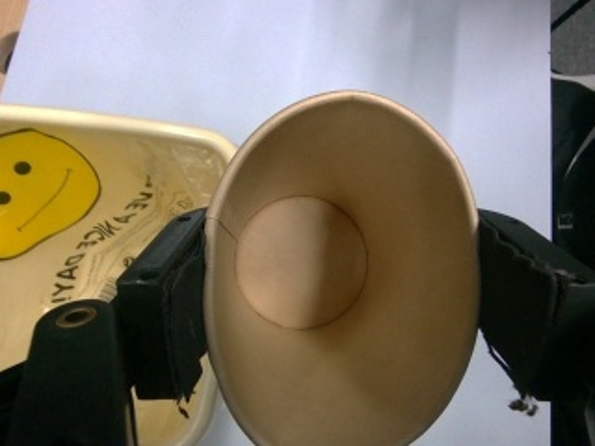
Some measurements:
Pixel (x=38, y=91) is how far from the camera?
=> 14.6 in, roughly.
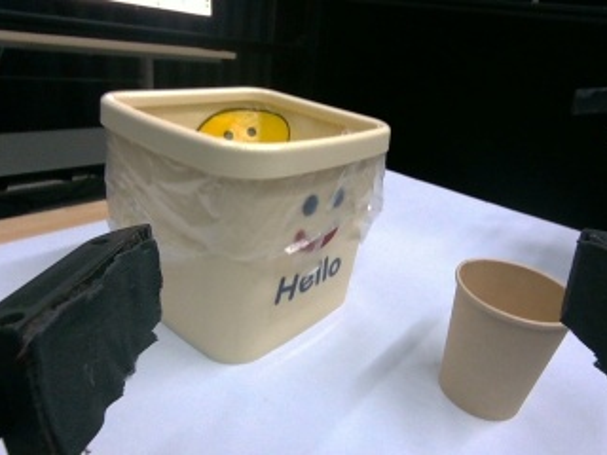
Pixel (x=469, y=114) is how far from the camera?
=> 35.5 in, roughly.
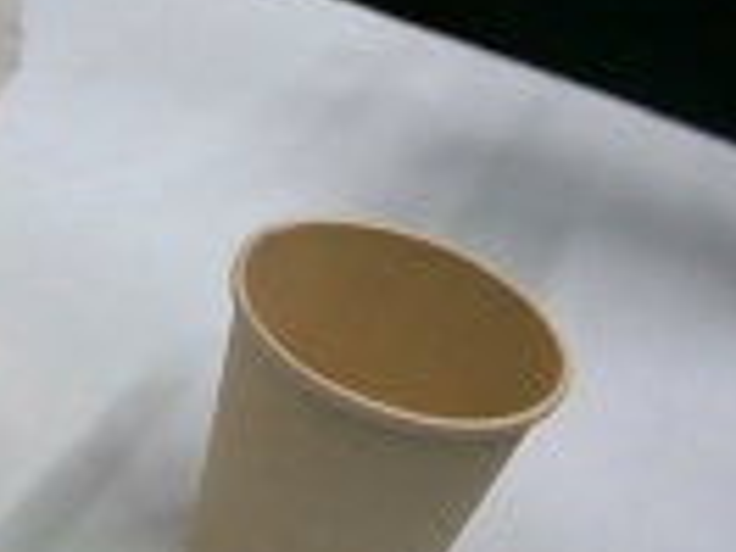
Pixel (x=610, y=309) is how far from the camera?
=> 18.6 in, roughly.
